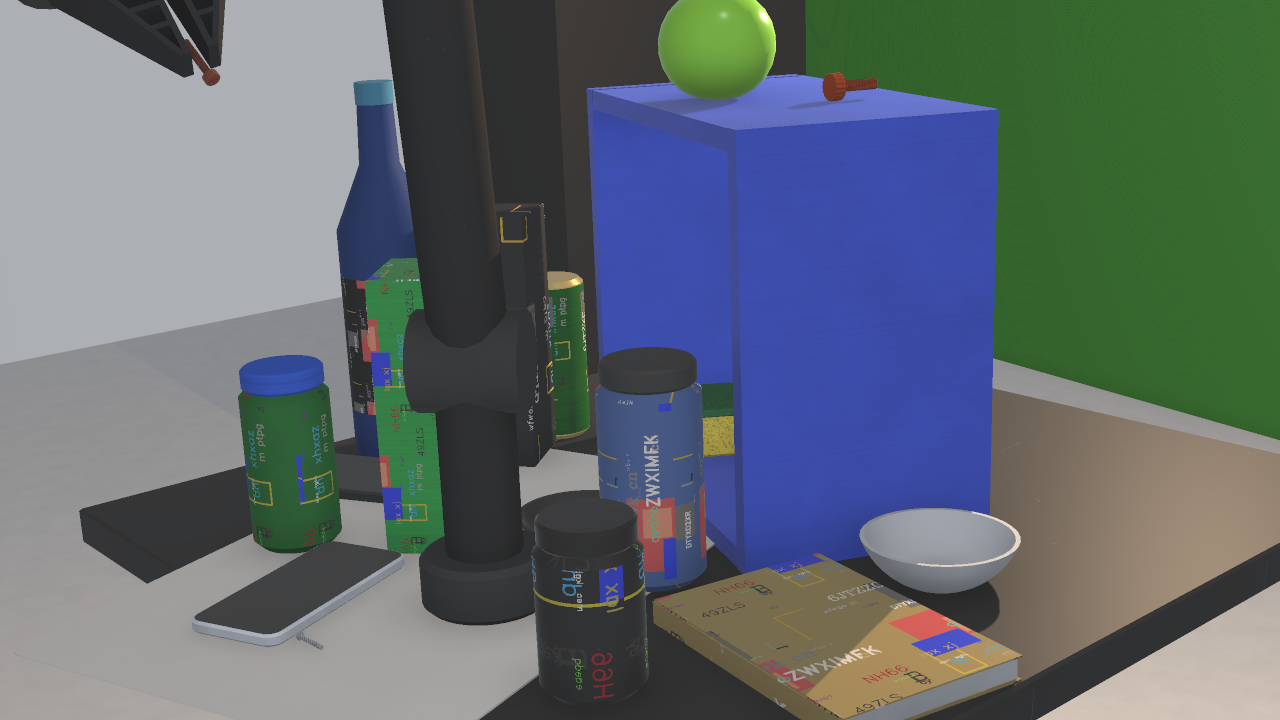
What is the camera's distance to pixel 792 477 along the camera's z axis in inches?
39.70

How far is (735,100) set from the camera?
1110mm

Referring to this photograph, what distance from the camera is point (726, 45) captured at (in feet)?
3.513

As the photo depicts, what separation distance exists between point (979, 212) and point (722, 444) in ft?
0.974

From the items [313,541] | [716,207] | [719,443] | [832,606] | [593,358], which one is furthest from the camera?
[593,358]

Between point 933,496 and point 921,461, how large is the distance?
0.028 m

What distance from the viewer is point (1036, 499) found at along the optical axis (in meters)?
1.130

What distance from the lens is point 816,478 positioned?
3.327ft

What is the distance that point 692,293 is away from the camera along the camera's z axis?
4.238 ft

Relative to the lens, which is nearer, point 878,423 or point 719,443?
point 878,423

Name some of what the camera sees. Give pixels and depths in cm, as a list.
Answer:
- jar (590, 602): 82.8 cm

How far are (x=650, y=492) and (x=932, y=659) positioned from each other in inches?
8.18

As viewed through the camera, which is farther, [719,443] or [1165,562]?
[719,443]

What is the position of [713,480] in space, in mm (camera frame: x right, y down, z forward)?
(54, 89, 1152)

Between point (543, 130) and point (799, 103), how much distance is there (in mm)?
1904

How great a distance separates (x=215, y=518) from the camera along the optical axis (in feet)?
3.793

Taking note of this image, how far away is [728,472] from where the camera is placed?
1.168m

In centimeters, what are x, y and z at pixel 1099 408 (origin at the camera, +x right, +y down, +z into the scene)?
(128.0, 13.5, 435.3)
